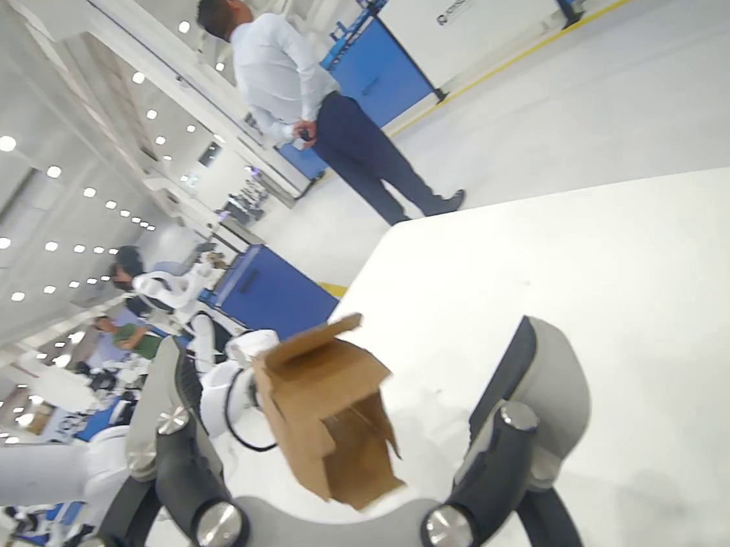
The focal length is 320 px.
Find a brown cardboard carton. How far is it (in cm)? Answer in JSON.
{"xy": [319, 364], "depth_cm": 23.2}
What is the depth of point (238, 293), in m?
1.596
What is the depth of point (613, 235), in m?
0.404
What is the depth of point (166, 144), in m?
5.712
